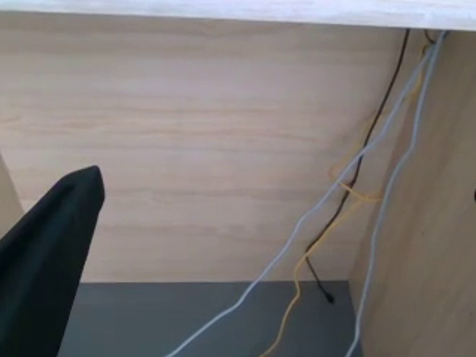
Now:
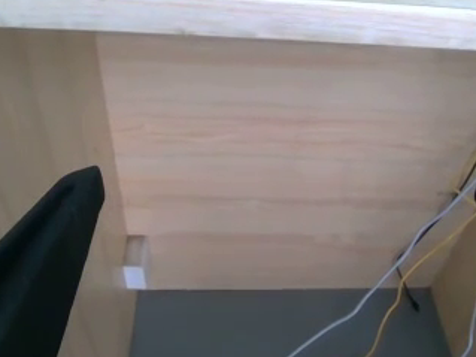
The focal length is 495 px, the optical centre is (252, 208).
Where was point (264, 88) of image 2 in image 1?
[131, 78]
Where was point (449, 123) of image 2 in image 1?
[328, 112]
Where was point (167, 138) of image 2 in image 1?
[45, 128]
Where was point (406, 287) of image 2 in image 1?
[318, 279]
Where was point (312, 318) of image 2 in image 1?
[223, 310]
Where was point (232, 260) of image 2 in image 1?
[139, 251]
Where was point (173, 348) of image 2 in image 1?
[80, 337]
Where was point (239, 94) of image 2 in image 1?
[106, 84]
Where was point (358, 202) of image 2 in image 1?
[254, 193]
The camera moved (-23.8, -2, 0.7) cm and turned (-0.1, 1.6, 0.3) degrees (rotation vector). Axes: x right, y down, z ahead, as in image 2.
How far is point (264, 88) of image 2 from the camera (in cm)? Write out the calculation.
Same point in image 1: (131, 78)
Lens distortion: small
With the camera's turn undone = (131, 78) rotated by (0.1, -1.6, -0.3) degrees = (115, 77)
Disparity in x = 115 - 264 = -149 px
Pixels from centre = 115 - 252 = -137 px
Depth = (focal length × move right - pixels from centre × move ahead) / disparity = (495 × (-23.8) - (-137) × 0.7) / (-149) = (-11781 - (-95.9)) / (-149) = -11685.1 / (-149) = 78.4 cm
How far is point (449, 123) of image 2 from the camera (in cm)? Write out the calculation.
Same point in image 1: (328, 112)
Lens distortion: small
With the camera's turn undone = (328, 112) rotated by (0.1, -1.6, -0.3) degrees = (313, 111)
Disparity in x = 313 - 449 = -136 px
Pixels from centre = 313 - 252 = 61 px
Depth = (focal length × move right - pixels from centre × move ahead) / disparity = (495 × (-23.8) - 61 × 0.7) / (-136) = (-11781 - 42.7) / (-136) = -11823.7 / (-136) = 86.9 cm
